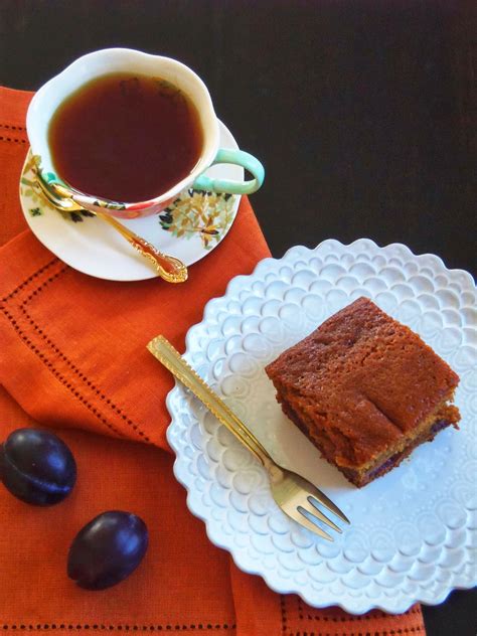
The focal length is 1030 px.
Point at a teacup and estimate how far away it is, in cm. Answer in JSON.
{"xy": [151, 70], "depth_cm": 56.1}
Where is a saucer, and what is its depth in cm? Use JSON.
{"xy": [161, 228], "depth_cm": 57.4}
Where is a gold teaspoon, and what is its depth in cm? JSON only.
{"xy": [136, 242], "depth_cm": 56.3}
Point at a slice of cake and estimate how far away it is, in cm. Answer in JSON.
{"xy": [364, 390], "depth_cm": 53.5}
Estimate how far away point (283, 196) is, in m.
0.622
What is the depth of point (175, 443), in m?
0.541
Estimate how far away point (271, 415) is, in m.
0.563
